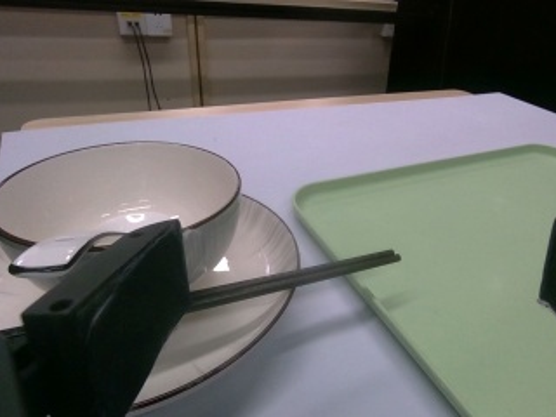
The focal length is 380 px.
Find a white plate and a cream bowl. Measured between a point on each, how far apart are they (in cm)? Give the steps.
White plate: at (218, 332), depth ≈ 20.1 cm
Cream bowl: at (115, 186), depth ≈ 23.4 cm
Difference in the image plane ≈ 10.8 cm
Depth difference = 23.4 - 20.1 = 3.3 cm
Distance = √(difference in the image plane² + depth difference²) = √(10.8² + 3.3²) = 11.3 cm
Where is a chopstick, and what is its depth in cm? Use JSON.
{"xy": [223, 294], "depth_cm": 18.6}
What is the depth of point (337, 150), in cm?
43.8
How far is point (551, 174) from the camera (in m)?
0.433
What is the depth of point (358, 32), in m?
1.765
